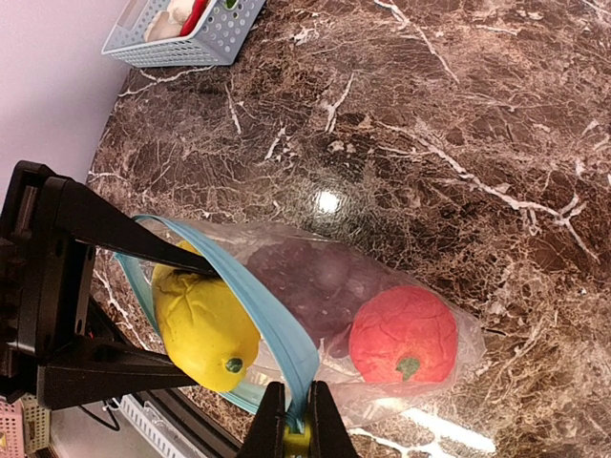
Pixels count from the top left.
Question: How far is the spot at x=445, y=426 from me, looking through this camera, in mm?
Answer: roughly 219 mm

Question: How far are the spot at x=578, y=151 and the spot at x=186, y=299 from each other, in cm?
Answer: roughly 30.3 cm

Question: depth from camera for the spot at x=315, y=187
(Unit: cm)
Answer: roughly 30.8 cm

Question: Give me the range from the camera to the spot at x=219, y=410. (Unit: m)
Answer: roughly 0.325 m

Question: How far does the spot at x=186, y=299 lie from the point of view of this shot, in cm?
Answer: roughly 12.9 cm

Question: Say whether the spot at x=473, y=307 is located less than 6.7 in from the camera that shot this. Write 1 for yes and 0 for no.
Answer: 0

